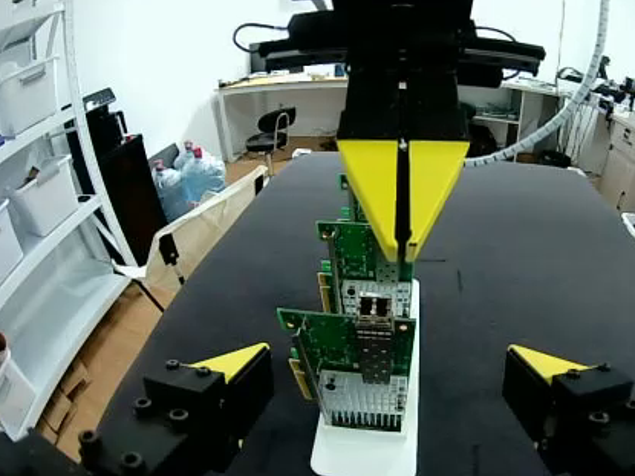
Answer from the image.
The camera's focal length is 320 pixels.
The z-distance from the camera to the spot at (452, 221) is 46 centimetres.
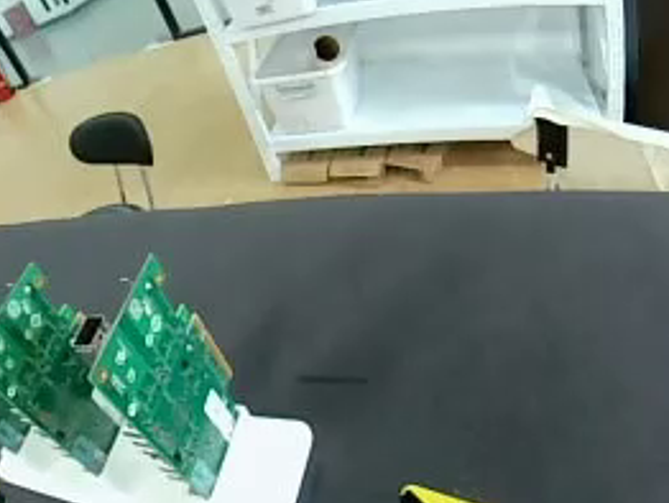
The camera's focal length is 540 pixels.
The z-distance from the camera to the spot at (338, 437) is 30 centimetres.
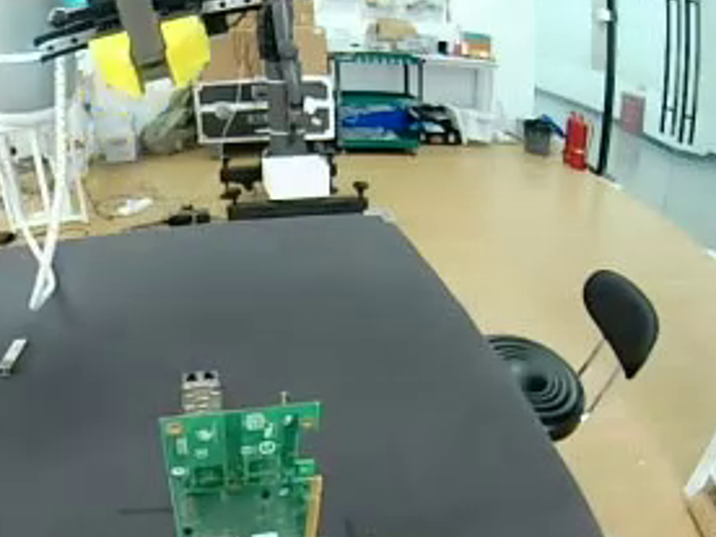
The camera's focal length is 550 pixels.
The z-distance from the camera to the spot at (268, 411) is 21 centimetres.
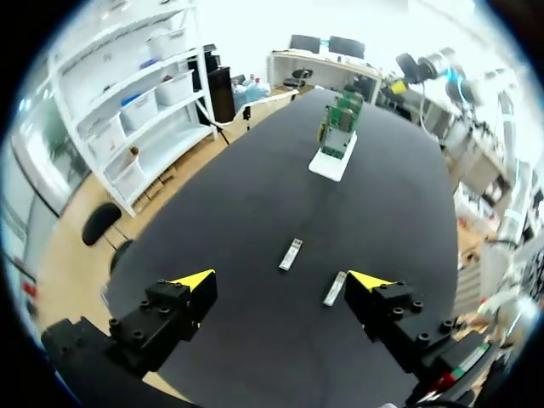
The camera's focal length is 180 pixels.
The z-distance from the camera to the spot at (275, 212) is 34 centimetres.
